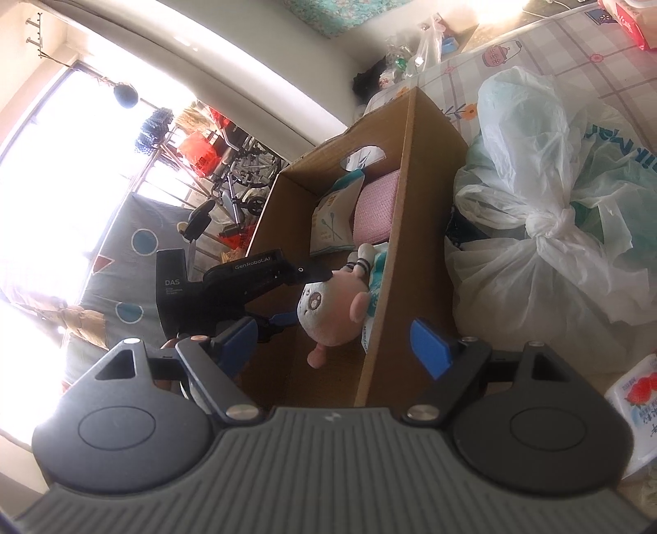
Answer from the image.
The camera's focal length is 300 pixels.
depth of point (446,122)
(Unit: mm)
312mm

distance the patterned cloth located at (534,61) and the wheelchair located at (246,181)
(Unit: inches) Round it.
68in

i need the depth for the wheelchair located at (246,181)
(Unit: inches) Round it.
72in

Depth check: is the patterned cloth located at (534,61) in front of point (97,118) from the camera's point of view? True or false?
true

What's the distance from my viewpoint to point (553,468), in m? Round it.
0.03m

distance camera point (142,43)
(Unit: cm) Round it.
114cm

